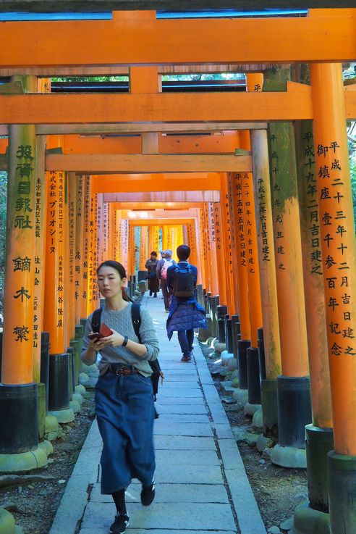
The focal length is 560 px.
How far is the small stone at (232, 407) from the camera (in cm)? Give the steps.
Edges: (223, 406), (242, 406)
Physical span: about 22.9 cm
Span in the image = 242 - 223 = 19 px
Depth = focal length * physical span / span in the image = 560 * 22.9 / 19 = 674.9 cm
